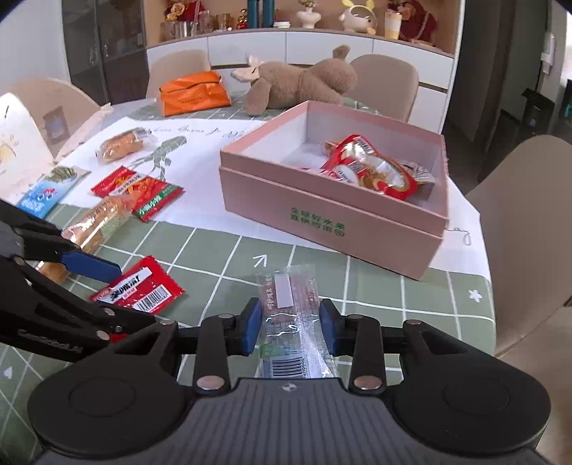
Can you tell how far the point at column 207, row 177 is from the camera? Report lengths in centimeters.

approximately 31.4 cm

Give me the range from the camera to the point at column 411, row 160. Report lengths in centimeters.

approximately 32.0 cm

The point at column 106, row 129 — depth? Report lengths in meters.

approximately 0.442 m

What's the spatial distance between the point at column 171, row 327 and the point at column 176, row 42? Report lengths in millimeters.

approximately 1591 mm

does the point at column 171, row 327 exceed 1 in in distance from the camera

yes

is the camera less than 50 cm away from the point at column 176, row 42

no

